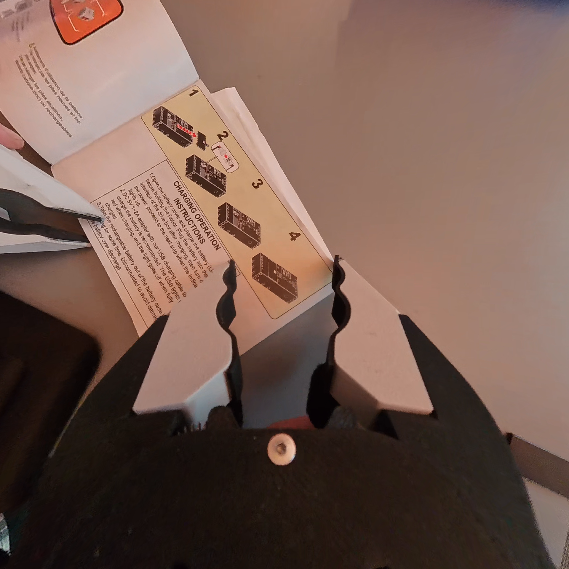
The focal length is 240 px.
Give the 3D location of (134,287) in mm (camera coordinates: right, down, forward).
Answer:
(-99, 2, 158)

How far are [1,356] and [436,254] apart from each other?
0.874 feet

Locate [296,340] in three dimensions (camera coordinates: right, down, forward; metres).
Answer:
(0.008, 0.035, 0.149)

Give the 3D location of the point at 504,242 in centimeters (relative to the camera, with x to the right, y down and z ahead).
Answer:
(14.4, -2.7, 15.5)

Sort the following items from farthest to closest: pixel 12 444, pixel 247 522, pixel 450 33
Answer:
1. pixel 450 33
2. pixel 12 444
3. pixel 247 522

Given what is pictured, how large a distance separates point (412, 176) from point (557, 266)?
0.350 ft

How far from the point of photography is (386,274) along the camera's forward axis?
0.508 ft

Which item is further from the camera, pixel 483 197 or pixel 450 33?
pixel 450 33

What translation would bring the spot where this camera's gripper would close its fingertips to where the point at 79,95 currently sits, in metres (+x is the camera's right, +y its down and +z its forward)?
(-0.141, -0.115, 0.012)

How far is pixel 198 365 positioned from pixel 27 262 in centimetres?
18.1

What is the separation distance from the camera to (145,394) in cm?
6.3

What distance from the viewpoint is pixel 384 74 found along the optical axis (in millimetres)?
180

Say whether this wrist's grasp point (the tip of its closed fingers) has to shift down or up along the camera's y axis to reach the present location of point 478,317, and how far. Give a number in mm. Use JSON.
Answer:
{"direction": "down", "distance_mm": 35}

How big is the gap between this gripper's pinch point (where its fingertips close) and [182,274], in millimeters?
69

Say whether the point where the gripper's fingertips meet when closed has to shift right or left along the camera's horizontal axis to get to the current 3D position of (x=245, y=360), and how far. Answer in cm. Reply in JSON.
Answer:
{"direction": "left", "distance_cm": 2.5}

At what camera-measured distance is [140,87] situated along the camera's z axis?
6.72 inches

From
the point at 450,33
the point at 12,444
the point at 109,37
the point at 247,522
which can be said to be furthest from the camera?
the point at 450,33

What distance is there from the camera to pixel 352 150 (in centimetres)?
17.1

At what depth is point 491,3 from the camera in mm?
188

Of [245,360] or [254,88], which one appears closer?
[245,360]

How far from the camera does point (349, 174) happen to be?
0.549ft

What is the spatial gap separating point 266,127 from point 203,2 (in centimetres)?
13.2

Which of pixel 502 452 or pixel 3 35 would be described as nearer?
pixel 502 452

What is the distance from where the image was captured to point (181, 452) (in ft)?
0.16

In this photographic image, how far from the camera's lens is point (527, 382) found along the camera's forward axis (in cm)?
14.0

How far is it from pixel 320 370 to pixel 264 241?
0.09 meters

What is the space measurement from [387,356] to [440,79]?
0.22 meters
